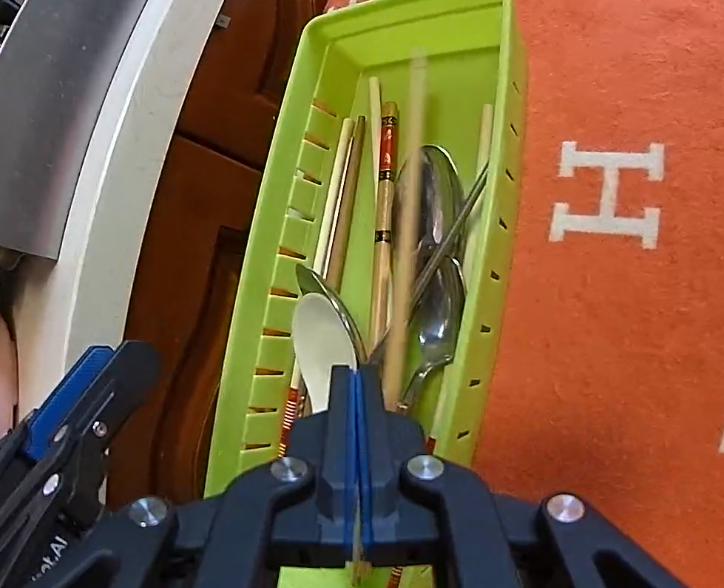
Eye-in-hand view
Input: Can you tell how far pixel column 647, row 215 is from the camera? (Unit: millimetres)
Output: Estimated at 151 millimetres.
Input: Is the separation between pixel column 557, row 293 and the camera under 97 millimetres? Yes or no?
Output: no
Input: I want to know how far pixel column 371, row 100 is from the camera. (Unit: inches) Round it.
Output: Depth: 9 inches.
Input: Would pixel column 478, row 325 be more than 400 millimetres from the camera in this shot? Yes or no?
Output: no
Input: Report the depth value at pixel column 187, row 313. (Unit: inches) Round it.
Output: 12 inches or so.
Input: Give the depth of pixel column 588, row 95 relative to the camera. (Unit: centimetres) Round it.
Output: Close to 17 centimetres.
